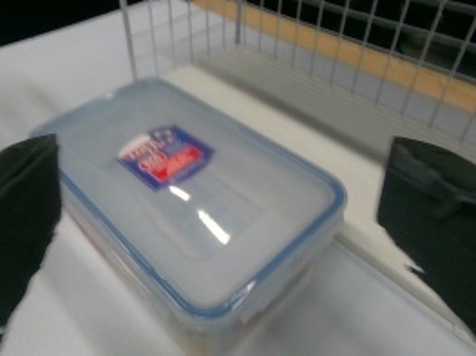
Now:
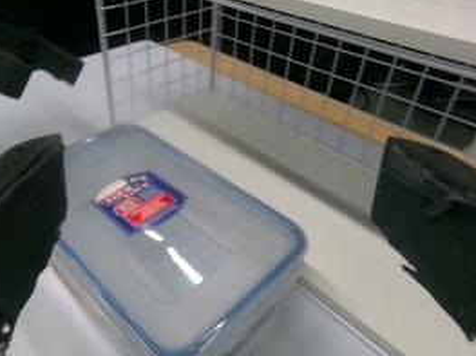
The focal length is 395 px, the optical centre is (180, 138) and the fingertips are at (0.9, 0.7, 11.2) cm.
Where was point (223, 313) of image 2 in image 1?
[256, 270]
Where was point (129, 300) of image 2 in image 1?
[157, 257]
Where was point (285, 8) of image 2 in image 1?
out of view
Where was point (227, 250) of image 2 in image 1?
[258, 206]
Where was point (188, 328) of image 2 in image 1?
[219, 285]
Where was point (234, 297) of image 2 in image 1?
[267, 254]
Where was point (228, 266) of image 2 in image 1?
[260, 223]
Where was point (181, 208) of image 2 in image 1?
[209, 163]
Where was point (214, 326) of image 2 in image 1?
[246, 284]
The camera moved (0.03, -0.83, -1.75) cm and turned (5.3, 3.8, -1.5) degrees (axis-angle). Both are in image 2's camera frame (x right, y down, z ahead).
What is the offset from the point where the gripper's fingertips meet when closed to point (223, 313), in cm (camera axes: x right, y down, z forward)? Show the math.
In image 1: (256, 270)
Lens distortion: small
Corrected for the turn = (256, 270) rotated by (-5.3, -3.8, 1.5) degrees = (227, 312)
Parallax in x = 227 − 223 = 4 px, too small to triangulate
Depth by eye ≈ 20.0 cm
Right of the camera = (x − centre x) × depth / focal length = (223 − 180) × 20.0 / 395 = 2.2 cm
Down from the camera = (y − centre y) × depth / focal length = (313 − 138) × 20.0 / 395 = 8.9 cm
Offset = (right, down, depth) − fingertips = (2.2, 8.9, 20.0) − (0.9, 0.7, 11.2) = (1.3, 8.2, 8.8) cm
If I closed now, would that point be between the fingertips? no
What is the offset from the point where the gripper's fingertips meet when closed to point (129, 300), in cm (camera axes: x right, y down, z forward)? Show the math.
In image 1: (157, 257)
Lens distortion: small
Corrected for the turn = (157, 257) rotated by (-5.3, -3.8, 1.5) degrees = (126, 298)
Parallax in x = 126 − 129 = -3 px, too small to triangulate
Depth by eye ≈ 20.6 cm
Right of the camera = (x − centre x) × depth / focal length = (129 − 180) × 20.6 / 395 = -2.7 cm
Down from the camera = (y − centre y) × depth / focal length = (300 − 138) × 20.6 / 395 = 8.4 cm
Offset = (right, down, depth) − fingertips = (-2.7, 8.4, 20.6) − (0.9, 0.7, 11.2) = (-3.6, 7.7, 9.4) cm
If I closed now, would that point be between the fingertips? no
